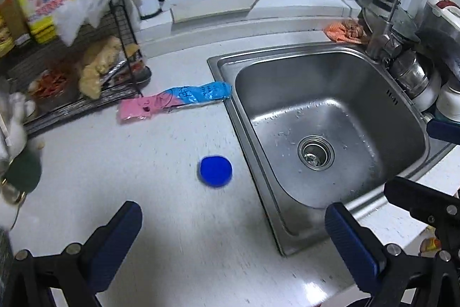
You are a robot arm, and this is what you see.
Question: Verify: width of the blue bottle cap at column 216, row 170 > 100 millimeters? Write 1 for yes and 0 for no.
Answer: 0

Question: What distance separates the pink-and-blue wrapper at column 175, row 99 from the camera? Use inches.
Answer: 13.8 inches

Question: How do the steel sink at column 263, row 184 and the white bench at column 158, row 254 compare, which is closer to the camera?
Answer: The white bench

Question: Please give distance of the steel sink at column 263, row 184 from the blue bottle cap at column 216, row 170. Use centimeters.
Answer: 6.7 centimeters

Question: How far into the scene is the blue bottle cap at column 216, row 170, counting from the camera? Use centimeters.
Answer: 28.6 centimeters

